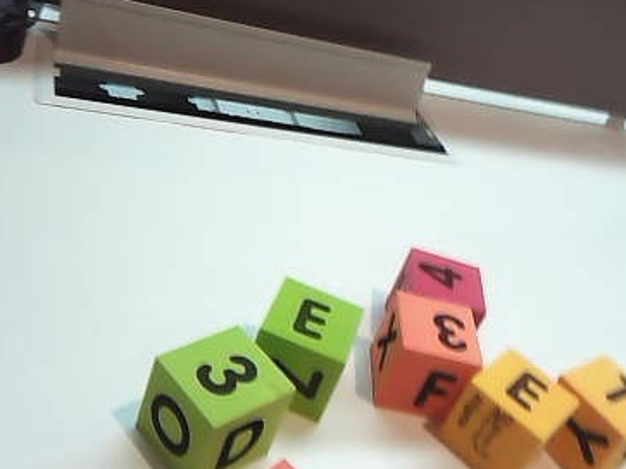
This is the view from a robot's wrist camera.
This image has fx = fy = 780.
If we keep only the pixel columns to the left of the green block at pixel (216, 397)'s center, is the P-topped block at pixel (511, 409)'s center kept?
no

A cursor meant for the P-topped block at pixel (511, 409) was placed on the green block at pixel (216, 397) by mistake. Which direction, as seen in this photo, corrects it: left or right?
right

